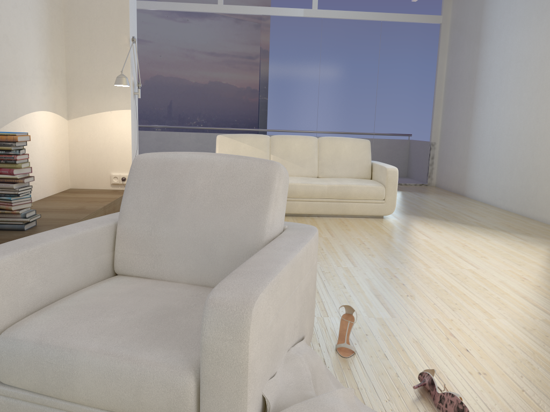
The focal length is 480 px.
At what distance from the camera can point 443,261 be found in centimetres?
360

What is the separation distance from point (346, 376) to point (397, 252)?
2.06 metres

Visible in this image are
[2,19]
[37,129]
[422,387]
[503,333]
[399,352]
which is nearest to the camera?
[422,387]

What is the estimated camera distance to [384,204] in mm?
5193

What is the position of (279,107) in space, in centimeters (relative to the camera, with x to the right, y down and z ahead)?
(8, -168, 806)

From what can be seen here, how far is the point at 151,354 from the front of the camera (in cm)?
124

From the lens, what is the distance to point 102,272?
182 centimetres

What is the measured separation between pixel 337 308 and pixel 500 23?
5.46 metres

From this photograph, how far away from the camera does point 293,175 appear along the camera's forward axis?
5621 millimetres

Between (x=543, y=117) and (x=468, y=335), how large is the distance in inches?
159

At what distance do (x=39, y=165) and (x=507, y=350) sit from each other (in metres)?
4.35

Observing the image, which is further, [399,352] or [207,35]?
[207,35]

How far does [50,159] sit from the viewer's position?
195 inches

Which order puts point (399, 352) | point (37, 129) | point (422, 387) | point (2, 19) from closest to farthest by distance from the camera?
1. point (422, 387)
2. point (399, 352)
3. point (2, 19)
4. point (37, 129)

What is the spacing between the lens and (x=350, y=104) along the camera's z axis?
26.7ft

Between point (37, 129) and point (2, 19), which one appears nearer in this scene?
point (2, 19)

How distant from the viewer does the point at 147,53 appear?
1221 centimetres

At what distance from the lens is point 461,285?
3.05m

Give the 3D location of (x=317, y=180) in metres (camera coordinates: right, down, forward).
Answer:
(0.48, -0.28, 5.30)

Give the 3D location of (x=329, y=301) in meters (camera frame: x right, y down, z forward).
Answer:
(0.31, 0.54, 2.70)

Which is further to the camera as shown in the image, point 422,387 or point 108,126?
point 108,126

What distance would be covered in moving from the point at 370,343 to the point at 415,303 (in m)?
0.63

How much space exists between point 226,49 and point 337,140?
9.22 meters
